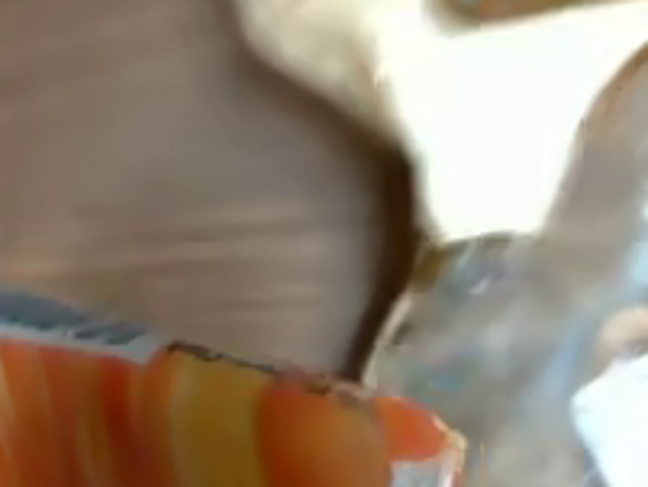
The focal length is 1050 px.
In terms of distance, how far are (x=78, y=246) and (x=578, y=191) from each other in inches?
5.60

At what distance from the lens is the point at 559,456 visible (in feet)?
0.886

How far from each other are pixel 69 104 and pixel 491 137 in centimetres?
13.5

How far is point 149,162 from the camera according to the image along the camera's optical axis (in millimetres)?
306

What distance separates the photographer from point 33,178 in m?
0.304

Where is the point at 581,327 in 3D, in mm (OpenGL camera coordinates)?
(65, -22, -268)

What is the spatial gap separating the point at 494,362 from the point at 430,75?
0.071 meters

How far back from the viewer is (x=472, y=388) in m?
0.257

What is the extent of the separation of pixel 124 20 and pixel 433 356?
0.447ft

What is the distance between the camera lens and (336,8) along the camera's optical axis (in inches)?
9.28

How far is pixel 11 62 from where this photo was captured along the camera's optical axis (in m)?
0.306

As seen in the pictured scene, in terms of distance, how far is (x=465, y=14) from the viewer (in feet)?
0.759

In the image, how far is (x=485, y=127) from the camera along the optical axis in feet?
0.757

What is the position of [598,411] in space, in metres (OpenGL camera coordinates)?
(0.072, -0.044, -0.276)

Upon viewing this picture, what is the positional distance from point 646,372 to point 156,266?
0.140 meters

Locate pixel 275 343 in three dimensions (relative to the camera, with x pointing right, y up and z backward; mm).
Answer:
(-14, -29, -305)

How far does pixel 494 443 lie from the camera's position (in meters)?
0.266
